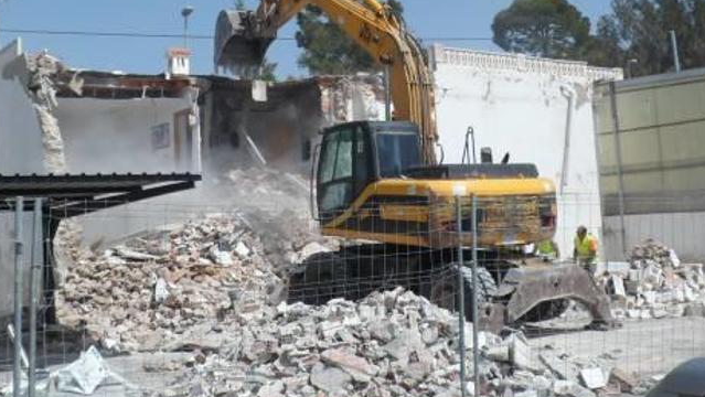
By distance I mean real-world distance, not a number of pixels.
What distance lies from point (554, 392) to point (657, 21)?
50.0 meters

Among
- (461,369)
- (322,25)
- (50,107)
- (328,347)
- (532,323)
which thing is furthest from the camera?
(322,25)

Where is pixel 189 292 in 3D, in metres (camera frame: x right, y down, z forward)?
(-2.85, 1.64, 17.30)

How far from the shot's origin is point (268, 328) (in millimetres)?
12023

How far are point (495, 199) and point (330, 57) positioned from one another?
37368mm

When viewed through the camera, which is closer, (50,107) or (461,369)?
(461,369)

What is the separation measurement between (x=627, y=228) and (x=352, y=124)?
14662 mm

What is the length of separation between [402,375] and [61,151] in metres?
13.2

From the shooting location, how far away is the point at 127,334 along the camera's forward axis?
15369 millimetres

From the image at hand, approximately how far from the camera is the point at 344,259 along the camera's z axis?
16.1 meters

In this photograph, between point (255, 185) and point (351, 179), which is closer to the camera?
point (351, 179)

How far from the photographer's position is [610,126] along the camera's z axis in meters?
28.0

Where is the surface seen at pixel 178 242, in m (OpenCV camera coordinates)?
(-3.45, 0.86, 19.62)

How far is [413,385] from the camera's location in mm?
9549

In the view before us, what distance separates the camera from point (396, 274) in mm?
14743

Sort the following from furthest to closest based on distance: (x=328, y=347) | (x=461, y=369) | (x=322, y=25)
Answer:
1. (x=322, y=25)
2. (x=328, y=347)
3. (x=461, y=369)

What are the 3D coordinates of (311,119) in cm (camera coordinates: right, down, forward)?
(-96, -186, 2330)

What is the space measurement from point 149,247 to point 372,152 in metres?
6.65

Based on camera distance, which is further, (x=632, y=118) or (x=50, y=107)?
(x=632, y=118)

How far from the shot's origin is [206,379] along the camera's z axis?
9989 mm

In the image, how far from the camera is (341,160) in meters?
15.5

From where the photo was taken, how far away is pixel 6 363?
13.0m

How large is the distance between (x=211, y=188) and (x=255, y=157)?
4.84 ft
